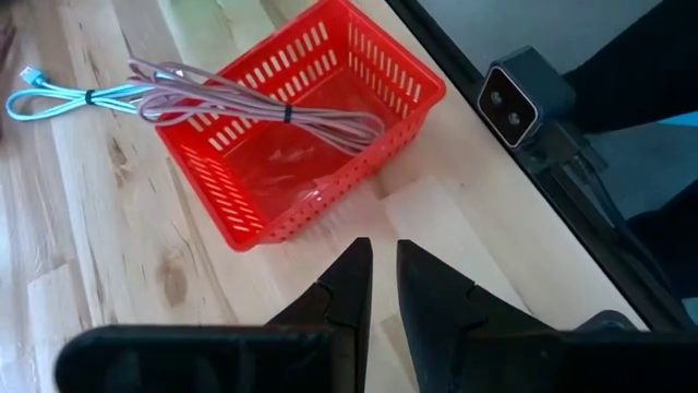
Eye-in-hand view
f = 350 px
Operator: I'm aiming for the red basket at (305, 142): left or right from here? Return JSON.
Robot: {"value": "left"}
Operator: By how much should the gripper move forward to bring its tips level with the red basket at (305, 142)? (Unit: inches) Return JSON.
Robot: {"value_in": 7.0}
